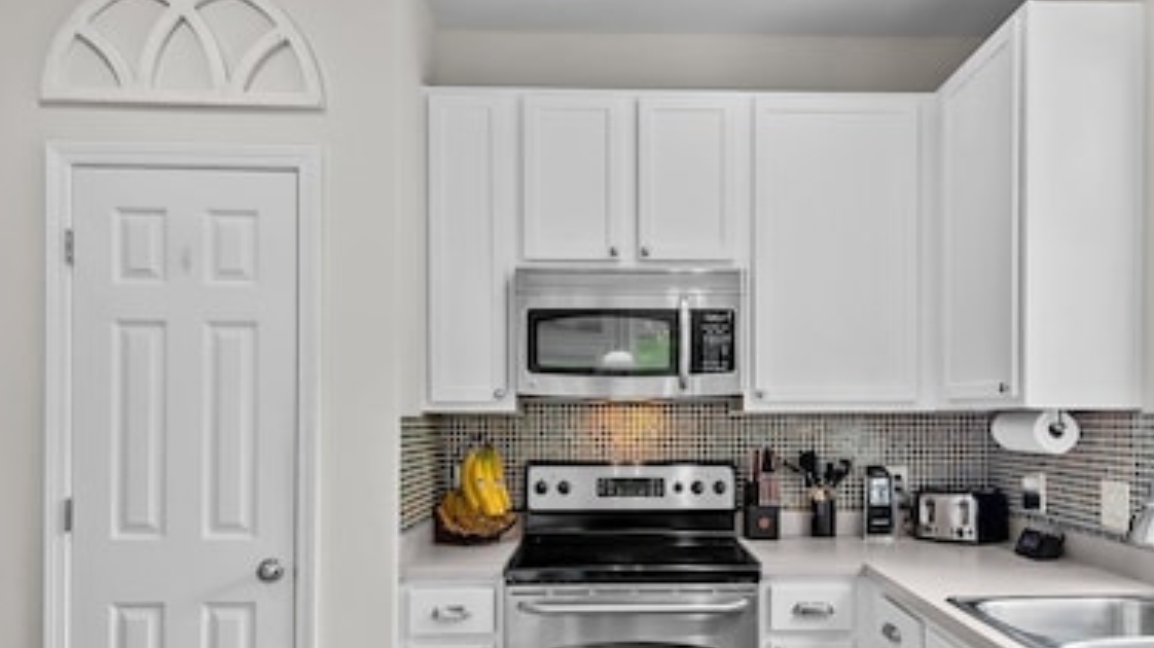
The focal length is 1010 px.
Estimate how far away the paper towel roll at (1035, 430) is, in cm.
272.9
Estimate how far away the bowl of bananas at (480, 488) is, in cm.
334.4
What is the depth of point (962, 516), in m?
3.307
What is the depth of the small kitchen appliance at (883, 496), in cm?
347.3
